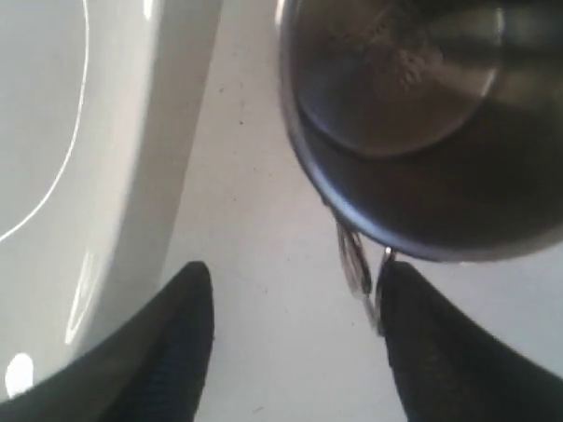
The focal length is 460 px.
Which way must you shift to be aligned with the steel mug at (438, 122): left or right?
right
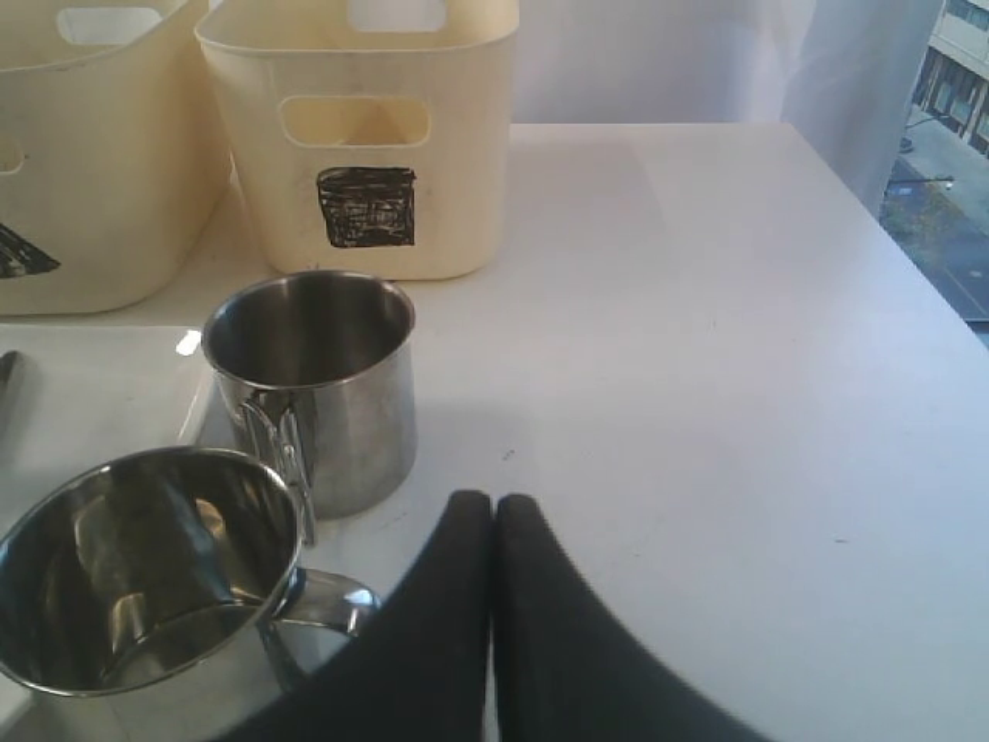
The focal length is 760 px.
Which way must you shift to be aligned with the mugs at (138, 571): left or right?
left
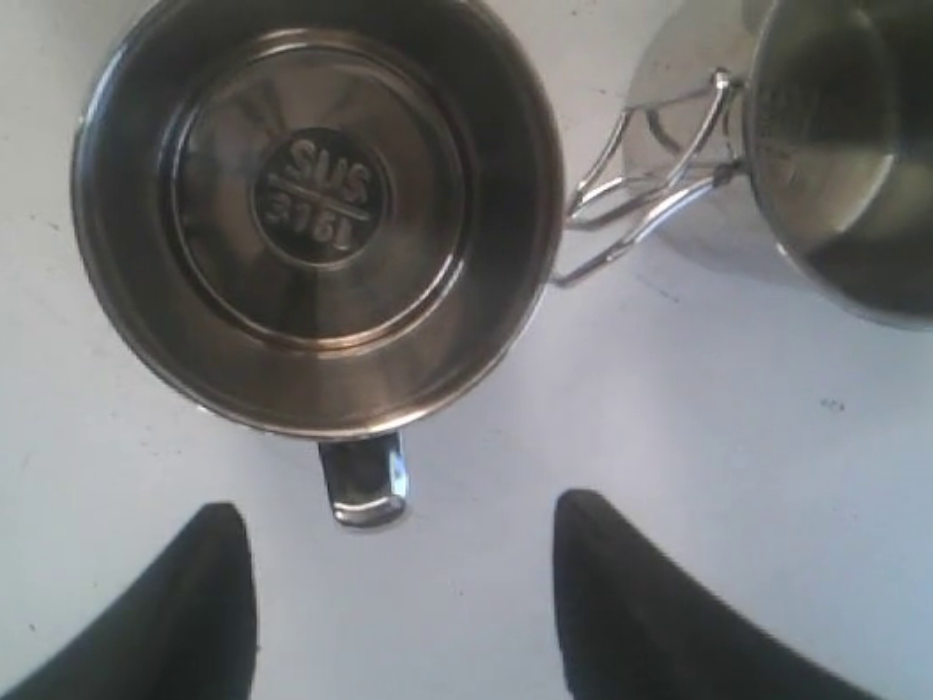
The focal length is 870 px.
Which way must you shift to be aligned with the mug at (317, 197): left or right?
left
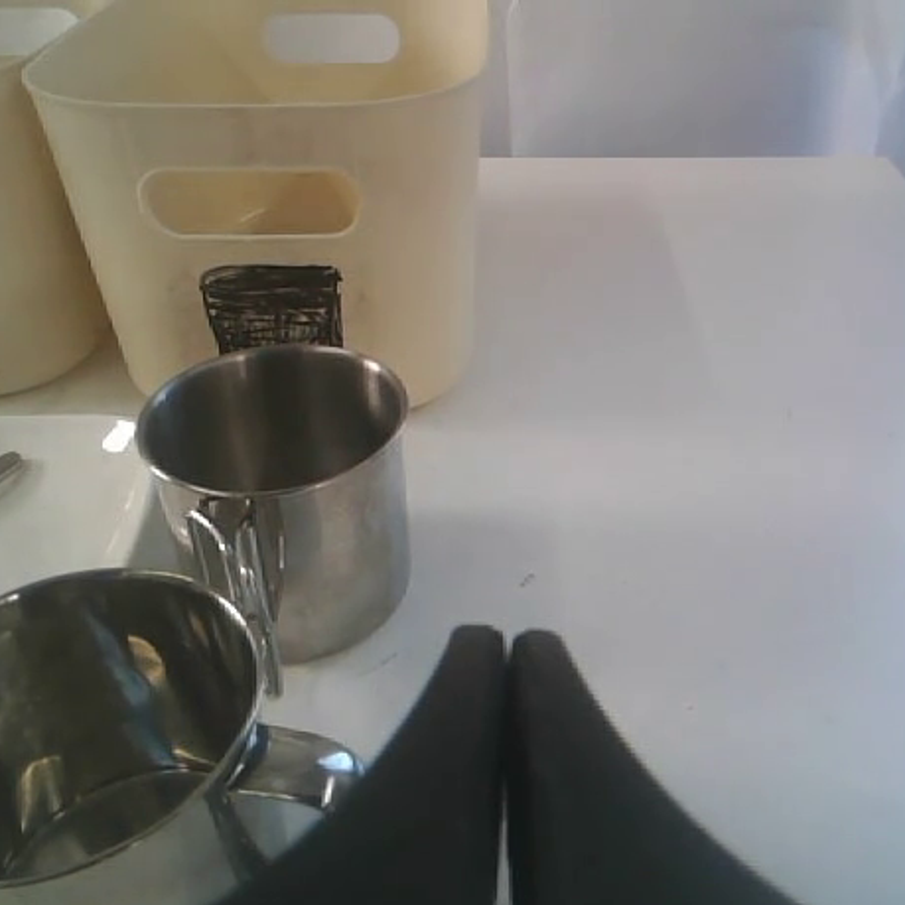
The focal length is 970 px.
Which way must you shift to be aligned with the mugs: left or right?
left
